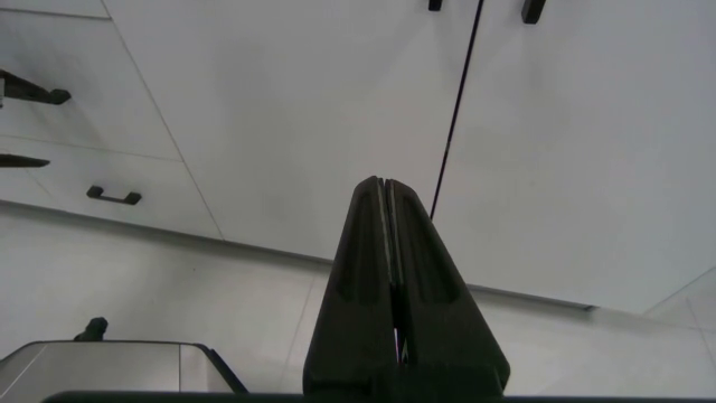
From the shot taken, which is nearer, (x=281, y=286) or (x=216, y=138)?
(x=216, y=138)

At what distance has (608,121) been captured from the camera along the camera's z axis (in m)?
0.395

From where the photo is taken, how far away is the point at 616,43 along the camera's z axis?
33.4 cm

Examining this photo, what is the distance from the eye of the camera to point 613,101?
1.235 feet

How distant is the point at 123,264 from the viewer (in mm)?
822

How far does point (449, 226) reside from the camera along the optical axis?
584mm

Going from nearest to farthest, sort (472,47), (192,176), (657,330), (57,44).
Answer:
(472,47) < (57,44) < (192,176) < (657,330)

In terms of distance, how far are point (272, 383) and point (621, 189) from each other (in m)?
0.636

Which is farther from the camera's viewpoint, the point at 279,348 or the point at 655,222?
the point at 279,348

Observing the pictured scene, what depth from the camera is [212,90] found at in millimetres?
456

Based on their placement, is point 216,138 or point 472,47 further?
point 216,138

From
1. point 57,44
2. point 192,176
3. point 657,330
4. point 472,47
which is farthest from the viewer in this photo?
point 657,330

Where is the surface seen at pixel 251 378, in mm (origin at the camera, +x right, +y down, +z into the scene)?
(-195, 325, 677)

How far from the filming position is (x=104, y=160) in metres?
0.614

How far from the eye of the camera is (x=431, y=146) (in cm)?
46.5

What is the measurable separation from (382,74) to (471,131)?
0.421 feet

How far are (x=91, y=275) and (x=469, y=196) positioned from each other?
816 mm

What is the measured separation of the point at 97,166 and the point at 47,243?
39.2 cm

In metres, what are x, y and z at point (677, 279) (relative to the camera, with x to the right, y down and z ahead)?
(0.501, 0.118, 0.570)

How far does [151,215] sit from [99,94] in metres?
0.287

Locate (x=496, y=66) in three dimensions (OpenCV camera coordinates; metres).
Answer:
(0.142, -0.140, 0.374)

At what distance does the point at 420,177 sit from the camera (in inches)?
20.06

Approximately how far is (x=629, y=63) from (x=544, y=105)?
3.15 inches
